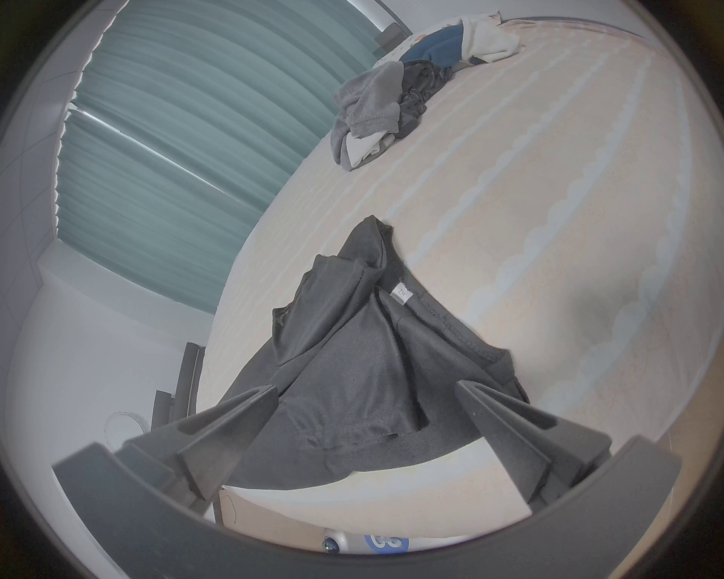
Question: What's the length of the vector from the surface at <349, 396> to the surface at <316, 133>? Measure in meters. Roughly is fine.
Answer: Approx. 1.67 m

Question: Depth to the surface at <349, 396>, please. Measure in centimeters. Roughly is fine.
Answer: Approx. 15 cm

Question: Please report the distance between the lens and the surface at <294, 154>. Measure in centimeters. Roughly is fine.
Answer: Approx. 127 cm

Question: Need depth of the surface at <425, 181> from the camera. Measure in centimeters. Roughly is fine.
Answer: Approx. 20 cm

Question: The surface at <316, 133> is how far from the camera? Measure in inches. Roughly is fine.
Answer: Approx. 47 in

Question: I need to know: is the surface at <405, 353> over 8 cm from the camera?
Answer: Yes

